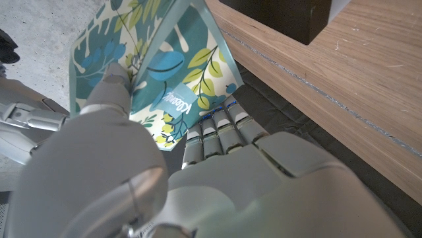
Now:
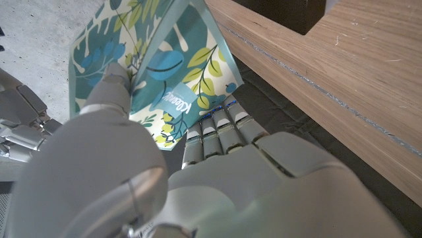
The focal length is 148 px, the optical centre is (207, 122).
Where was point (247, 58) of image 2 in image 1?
[245, 60]
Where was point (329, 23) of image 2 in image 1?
[329, 29]
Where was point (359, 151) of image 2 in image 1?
[358, 151]
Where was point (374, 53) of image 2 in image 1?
[376, 59]
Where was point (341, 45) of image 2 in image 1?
[341, 50]
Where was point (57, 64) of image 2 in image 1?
[51, 71]
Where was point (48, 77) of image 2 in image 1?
[42, 84]
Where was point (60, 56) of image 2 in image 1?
[54, 63]
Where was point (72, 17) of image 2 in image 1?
[66, 23]
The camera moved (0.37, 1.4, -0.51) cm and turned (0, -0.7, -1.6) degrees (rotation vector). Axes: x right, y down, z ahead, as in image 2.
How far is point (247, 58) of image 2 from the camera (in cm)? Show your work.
Match in image 1: (245, 60)
Lens distortion: small, but non-square pixels can throw off triangulation
Estimated depth ≈ 69.9 cm
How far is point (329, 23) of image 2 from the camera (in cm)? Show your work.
Match in image 1: (329, 29)
Lens distortion: small, but non-square pixels can throw off triangulation
Estimated depth ≈ 21.9 cm
